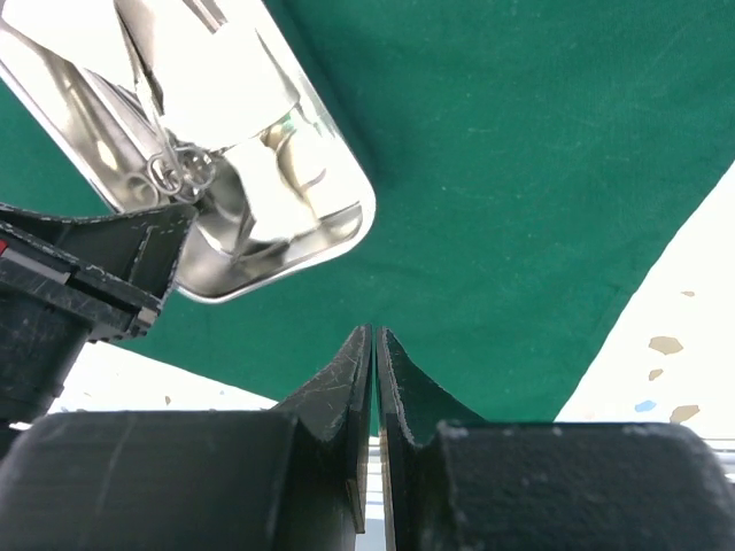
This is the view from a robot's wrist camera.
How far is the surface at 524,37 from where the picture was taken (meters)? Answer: That's 0.219 meters.
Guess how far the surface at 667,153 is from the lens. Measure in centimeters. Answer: Looks like 23.2 centimeters.
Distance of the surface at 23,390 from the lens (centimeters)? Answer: 20.7 centimeters, roughly.
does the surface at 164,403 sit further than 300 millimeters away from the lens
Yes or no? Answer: yes
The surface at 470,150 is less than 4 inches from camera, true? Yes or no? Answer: no
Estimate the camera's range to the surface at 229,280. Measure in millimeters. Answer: The camera is 308 millimeters from the surface at 229,280.
